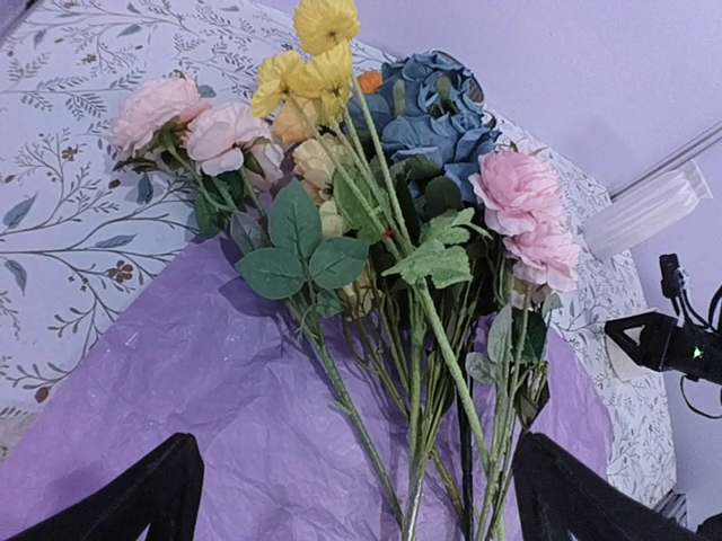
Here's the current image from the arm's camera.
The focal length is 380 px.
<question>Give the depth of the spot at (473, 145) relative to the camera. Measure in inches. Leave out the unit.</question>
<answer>10.6</answer>
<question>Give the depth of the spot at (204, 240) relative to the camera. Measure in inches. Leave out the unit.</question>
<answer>10.1</answer>
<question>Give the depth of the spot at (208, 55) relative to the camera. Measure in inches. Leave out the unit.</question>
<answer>12.8</answer>
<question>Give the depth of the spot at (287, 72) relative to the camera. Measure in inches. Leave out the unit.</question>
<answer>9.6</answer>
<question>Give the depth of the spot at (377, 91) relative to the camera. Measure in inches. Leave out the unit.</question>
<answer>10.9</answer>
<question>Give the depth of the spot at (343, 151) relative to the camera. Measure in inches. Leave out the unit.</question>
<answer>10.6</answer>
